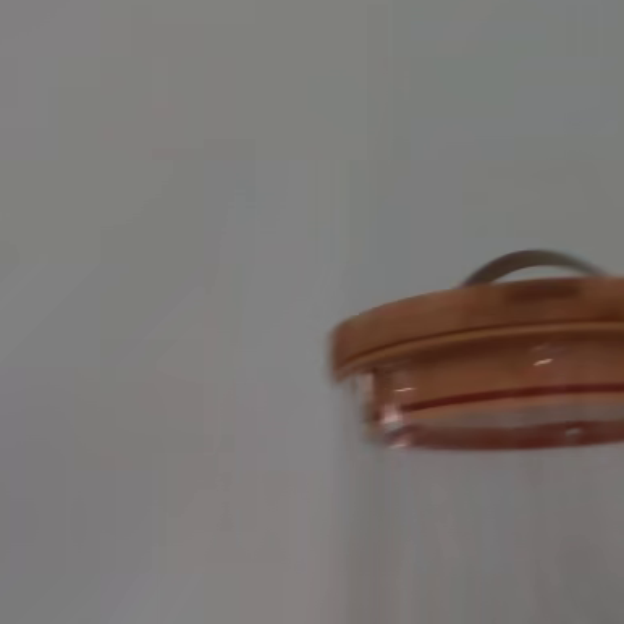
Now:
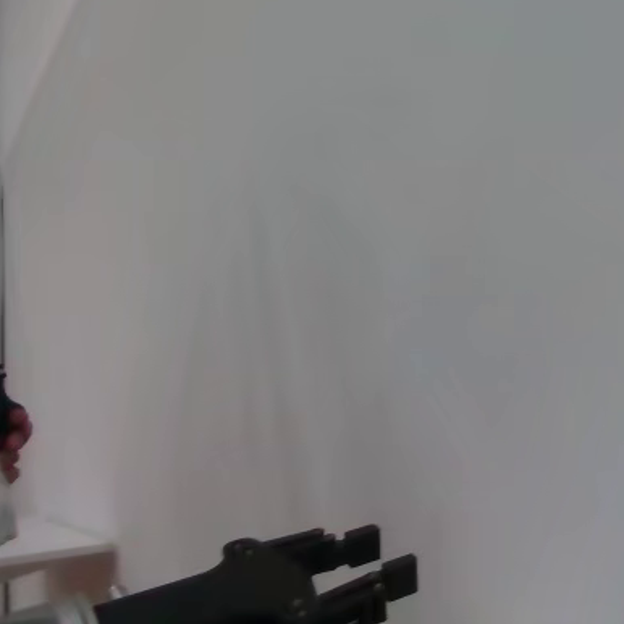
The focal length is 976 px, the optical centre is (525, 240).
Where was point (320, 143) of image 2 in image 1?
out of view
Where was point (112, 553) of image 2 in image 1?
out of view
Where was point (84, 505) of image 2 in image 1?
out of view
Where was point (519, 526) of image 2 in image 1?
out of view
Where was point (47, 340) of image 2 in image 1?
out of view
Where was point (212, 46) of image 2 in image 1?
out of view
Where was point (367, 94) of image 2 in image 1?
out of view
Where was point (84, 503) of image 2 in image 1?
out of view
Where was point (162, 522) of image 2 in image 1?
out of view
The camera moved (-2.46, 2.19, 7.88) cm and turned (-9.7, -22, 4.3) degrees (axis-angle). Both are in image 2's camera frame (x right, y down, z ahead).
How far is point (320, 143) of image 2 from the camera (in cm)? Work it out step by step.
Same point in image 1: out of view, so can't triangulate
Estimated depth ≈ 89.6 cm
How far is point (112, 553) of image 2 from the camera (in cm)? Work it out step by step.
Same point in image 1: out of view, so can't triangulate
Estimated depth ≈ 140.0 cm
